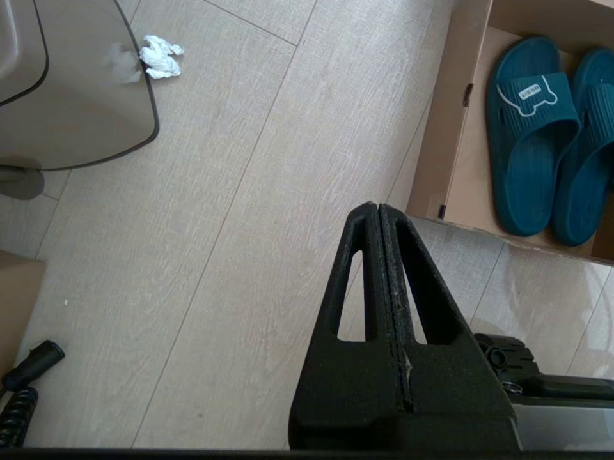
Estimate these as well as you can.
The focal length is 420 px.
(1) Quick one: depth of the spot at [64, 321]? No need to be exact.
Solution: Looks like 24 in.
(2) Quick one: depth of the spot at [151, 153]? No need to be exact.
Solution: Looks like 24 in.
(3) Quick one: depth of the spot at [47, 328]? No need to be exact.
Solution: Looks like 24 in.
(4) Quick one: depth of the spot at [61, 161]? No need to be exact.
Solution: Looks like 21 in.
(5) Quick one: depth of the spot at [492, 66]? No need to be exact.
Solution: Looks like 25 in.
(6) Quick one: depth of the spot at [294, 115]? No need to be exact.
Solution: Looks like 24 in.
